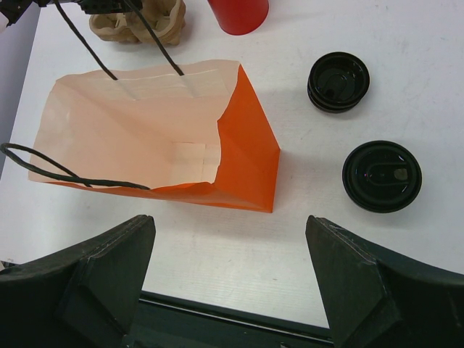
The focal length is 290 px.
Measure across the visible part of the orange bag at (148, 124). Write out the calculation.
True span ≈ 28.5 cm
Edge pixels: (43, 112), (275, 139)
Span in pixels = √((275 − 43)² + (139 − 112)²) = 234 px
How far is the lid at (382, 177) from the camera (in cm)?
34.7
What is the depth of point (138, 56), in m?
0.628
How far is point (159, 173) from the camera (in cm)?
50.6
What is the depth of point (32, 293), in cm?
5.9
